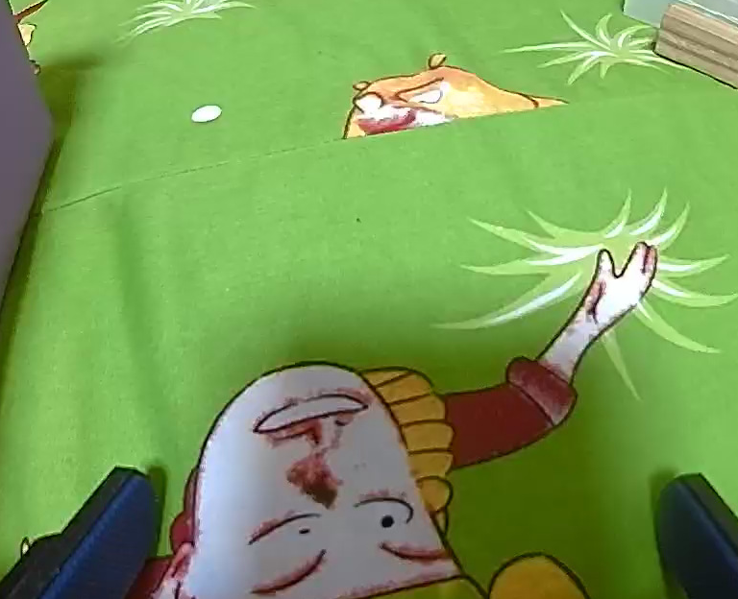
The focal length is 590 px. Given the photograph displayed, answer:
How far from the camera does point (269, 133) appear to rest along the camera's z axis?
0.636 feet

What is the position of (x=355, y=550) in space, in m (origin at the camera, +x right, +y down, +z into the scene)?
(-0.003, 0.051, 0.114)

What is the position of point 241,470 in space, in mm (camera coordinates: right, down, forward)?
(-29, 38, 126)

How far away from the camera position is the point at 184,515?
12.0 centimetres

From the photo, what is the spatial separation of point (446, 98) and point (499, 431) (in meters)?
0.13

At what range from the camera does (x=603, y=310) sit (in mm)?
146

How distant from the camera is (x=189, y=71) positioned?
0.729 feet

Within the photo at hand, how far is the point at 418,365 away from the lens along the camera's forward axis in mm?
140

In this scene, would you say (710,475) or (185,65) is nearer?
(710,475)

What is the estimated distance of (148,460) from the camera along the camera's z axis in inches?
5.03

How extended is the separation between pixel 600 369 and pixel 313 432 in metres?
0.07

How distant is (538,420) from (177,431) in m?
0.08

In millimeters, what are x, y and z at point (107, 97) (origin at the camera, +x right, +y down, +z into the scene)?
(-108, -84, 217)

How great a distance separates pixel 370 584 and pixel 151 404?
2.68 inches

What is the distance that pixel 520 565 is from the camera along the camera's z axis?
0.11 m

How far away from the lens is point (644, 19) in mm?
245

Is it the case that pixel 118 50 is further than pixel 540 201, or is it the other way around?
pixel 118 50

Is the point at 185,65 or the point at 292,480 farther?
the point at 185,65

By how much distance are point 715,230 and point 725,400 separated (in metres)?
0.06

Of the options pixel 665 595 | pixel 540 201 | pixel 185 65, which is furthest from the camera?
pixel 185 65

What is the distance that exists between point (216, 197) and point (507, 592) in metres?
0.14

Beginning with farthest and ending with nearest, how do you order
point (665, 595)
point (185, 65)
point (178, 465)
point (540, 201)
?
point (185, 65) → point (540, 201) → point (178, 465) → point (665, 595)

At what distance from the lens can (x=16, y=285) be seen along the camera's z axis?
16.0 centimetres
